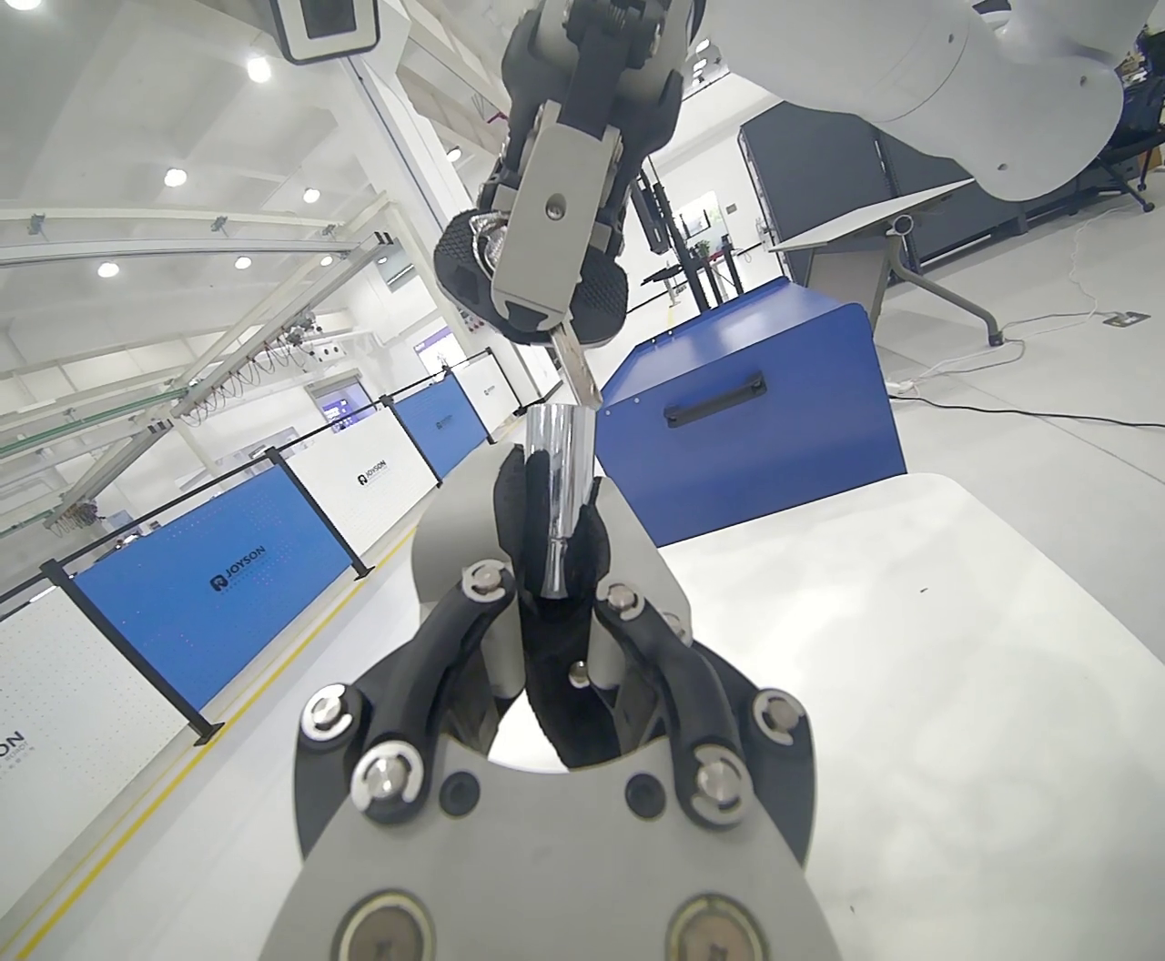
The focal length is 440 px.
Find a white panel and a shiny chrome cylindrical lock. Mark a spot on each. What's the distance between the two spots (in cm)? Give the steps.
White panel: at (357, 504), depth ≈ 368.8 cm
Shiny chrome cylindrical lock: at (556, 493), depth ≈ 11.8 cm
Gap across the image ≈ 171.2 cm
Depth gap = 368.8 − 11.8 = 357.0 cm
Distance = √(gap across the image² + depth gap²) = √(171.2² + 357.0²) = 395.9 cm
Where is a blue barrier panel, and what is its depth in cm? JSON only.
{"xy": [183, 630], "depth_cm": 237.6}
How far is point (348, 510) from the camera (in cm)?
359.4
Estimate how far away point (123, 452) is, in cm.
437.7
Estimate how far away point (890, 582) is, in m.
0.407
